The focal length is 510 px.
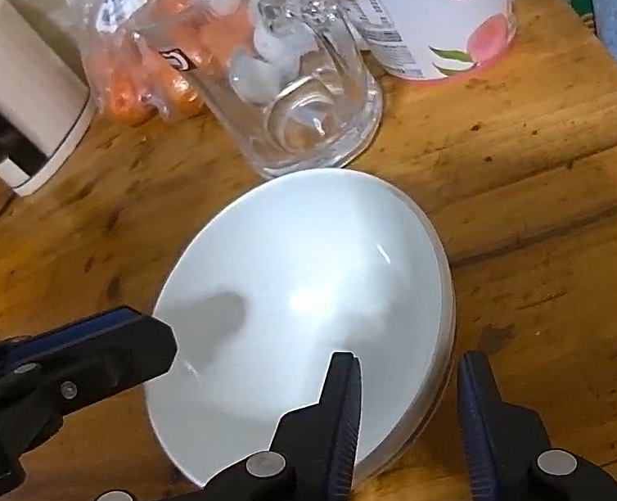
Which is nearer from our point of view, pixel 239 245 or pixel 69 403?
pixel 69 403

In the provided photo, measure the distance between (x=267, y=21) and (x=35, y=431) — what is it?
168 mm

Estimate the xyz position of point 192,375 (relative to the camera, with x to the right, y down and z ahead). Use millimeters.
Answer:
(-43, 44, 174)

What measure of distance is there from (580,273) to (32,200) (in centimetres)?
51.1

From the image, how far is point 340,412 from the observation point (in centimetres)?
9.4

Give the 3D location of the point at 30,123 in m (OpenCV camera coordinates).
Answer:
(-0.287, -0.122, 0.442)

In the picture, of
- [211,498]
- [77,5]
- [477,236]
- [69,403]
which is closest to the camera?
[211,498]

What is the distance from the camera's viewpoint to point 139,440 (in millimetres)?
238

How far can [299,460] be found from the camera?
8.4cm

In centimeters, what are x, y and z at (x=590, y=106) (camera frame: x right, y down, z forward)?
(12.9, -6.8, 20.1)

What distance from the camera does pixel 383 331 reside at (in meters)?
0.149

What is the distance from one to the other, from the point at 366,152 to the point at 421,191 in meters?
0.045

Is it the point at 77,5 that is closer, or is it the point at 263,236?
the point at 263,236

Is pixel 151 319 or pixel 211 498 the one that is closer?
pixel 211 498

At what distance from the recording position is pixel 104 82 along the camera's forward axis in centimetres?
39.4

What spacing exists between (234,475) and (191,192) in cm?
26.0

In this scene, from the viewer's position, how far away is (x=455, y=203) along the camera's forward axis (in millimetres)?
213

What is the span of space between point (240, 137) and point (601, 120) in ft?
0.589

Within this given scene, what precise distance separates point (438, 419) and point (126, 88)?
0.359 meters

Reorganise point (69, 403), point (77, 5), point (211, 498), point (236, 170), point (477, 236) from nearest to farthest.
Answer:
1. point (211, 498)
2. point (69, 403)
3. point (477, 236)
4. point (236, 170)
5. point (77, 5)

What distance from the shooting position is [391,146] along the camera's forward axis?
0.250m

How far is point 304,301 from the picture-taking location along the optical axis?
17.9cm

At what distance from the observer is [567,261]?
0.565 ft
